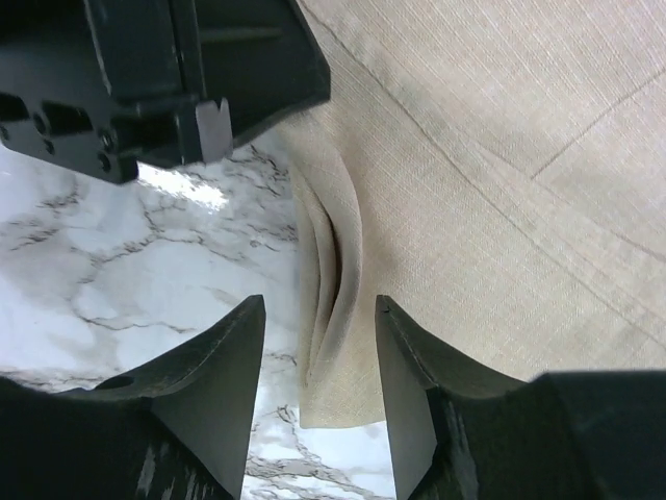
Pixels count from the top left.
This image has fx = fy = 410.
### What distance is there between the spot at pixel (215, 28) and the spot at pixel (421, 372) (cm)? Round it. Format: JSON
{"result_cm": 9}

### I need to know which of the spot at pixel (257, 455) and the spot at pixel (477, 61) is farther from the camera. Format: JSON
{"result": "spot at pixel (257, 455)"}

### For this image, determine the depth of the spot at pixel (80, 332). [cm] Round it. Format: JSON
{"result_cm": 20}

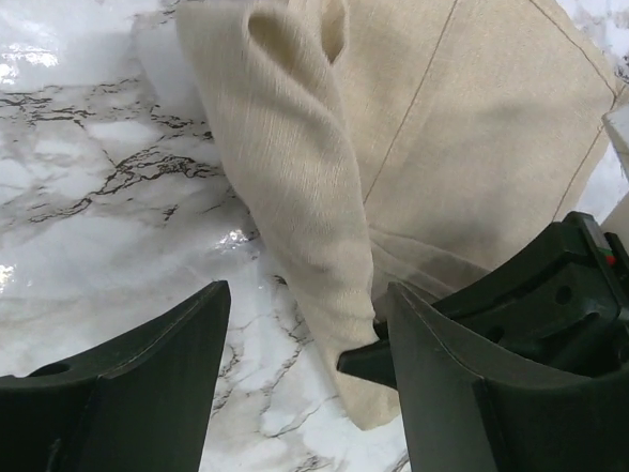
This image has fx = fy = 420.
### What distance is there between the spot at pixel (580, 75) and the spot at pixel (475, 85) (cm)? Round it. Format: JSON
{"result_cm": 9}

### I need to know which of the spot at pixel (333, 173) and the spot at pixel (580, 75) is farther from the camera. Format: JSON
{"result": "spot at pixel (580, 75)"}

### For this image, determine the depth of the spot at pixel (341, 454). [cm] Round it. Format: JSON
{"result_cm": 27}

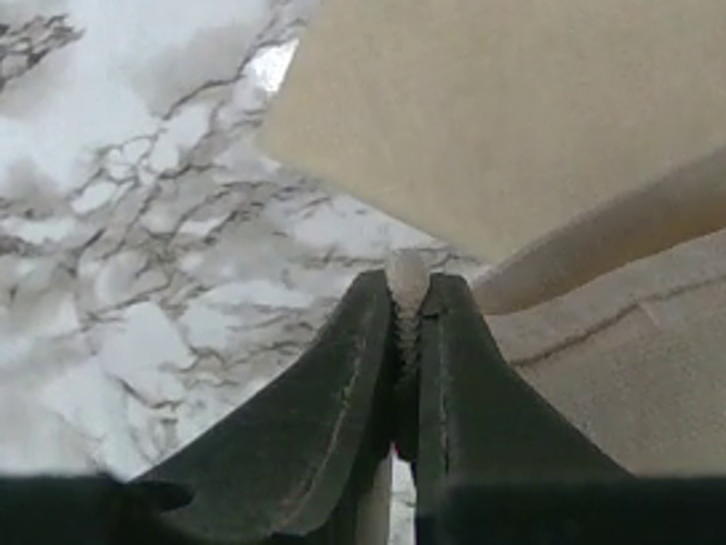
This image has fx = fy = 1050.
### What distance is there between the spot at pixel (334, 271) and the spot at pixel (214, 383) (cm)? Round it. Format: JSON
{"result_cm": 7}

### I need to know which of the spot at pixel (86, 447) and the spot at pixel (334, 271) is farther from the camera. Format: JSON
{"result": "spot at pixel (86, 447)"}

### For this image, determine the depth of the spot at pixel (524, 68). [cm] Round it. Format: JSON
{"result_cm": 30}

